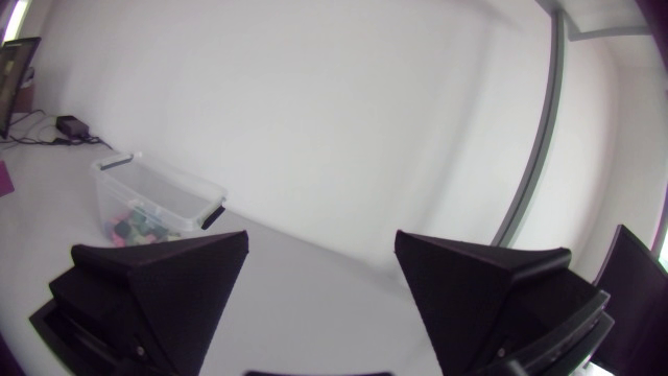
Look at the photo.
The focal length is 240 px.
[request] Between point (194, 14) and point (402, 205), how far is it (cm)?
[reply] approximately 102.0 cm
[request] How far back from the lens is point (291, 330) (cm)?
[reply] approximately 40.0 cm
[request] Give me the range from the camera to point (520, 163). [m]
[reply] approximately 0.720 m
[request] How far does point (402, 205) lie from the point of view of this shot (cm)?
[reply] approximately 76.4 cm
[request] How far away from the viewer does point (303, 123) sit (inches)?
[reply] approximately 28.0 in
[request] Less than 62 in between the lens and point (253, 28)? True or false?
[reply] true
